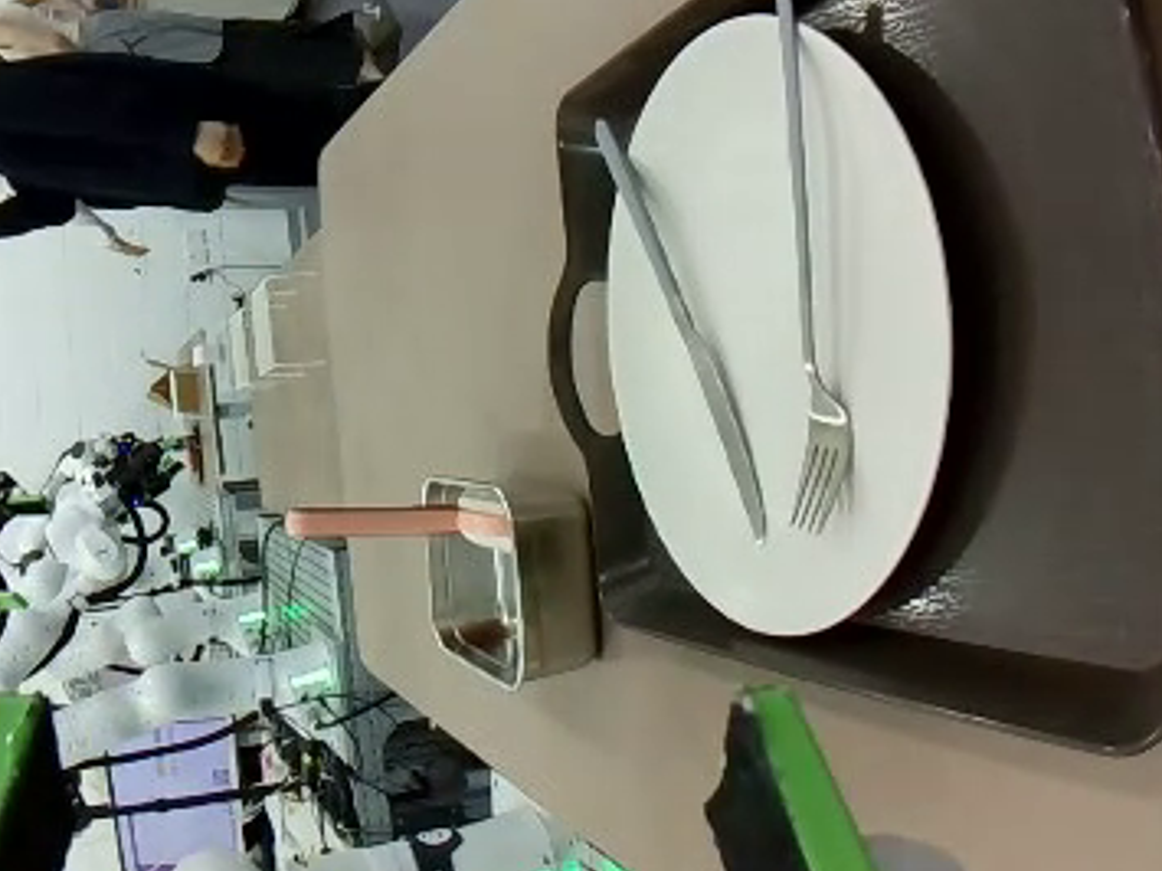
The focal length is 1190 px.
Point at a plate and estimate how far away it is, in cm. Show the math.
Location: (708, 145)
Edges: (780, 63), (780, 633)
Size in pixels = 633 − 63 = 570 px
True size ≈ 23.8 cm
Distance from the camera = focal length × true size ÷ size in pixels = 1190 × 23.8 ÷ 570 = 49.7 cm
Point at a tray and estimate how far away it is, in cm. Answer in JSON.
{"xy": [1042, 604], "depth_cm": 36.0}
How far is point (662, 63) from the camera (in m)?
0.538
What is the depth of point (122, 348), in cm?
407.8
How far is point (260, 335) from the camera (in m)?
2.670
